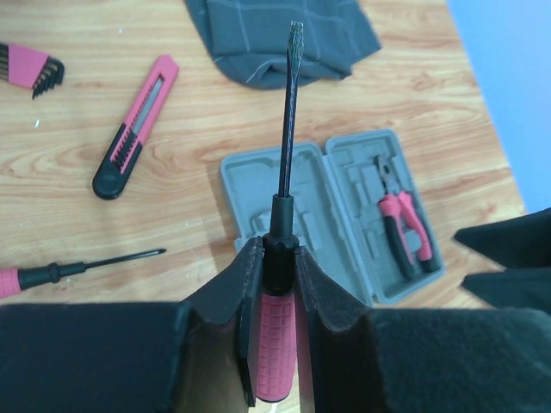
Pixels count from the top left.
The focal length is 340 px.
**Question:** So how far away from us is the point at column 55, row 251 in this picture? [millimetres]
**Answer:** 266 mm.

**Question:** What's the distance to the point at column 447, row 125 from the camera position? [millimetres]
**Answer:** 541 mm.

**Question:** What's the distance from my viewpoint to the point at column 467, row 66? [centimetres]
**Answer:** 61.1 cm.

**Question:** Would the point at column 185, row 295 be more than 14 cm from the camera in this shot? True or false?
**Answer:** True.

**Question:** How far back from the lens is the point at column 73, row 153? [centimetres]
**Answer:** 28.8 cm.

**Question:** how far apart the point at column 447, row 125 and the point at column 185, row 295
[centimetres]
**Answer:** 47.8 cm.

